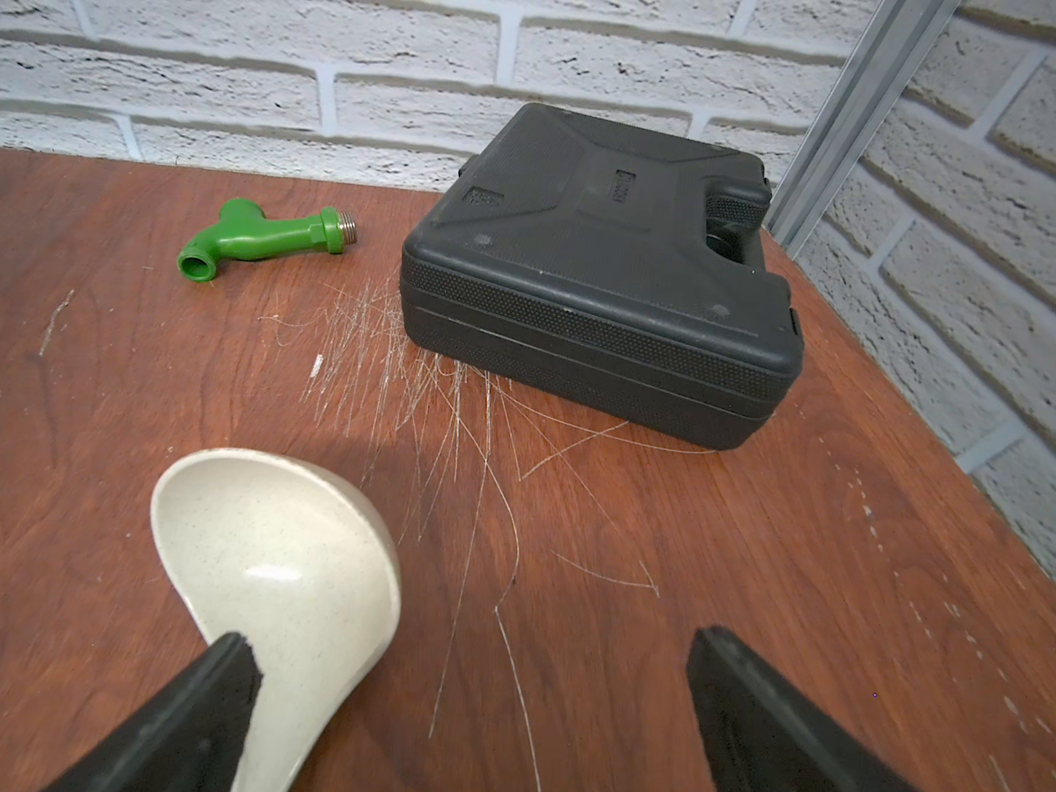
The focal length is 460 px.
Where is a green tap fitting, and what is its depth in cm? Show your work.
Pixel: (248, 238)
Edges: (184, 247), (344, 213)
Apparent size = √((344 − 184)² + (247 − 213)²) = 164 px
Real size ≈ 9.5 cm
Depth = focal length × real size ÷ apparent size = 460 × 9.5 ÷ 164 = 26.6 cm
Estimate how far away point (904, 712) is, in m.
0.162
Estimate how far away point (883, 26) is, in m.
0.341
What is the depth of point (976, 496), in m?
0.234
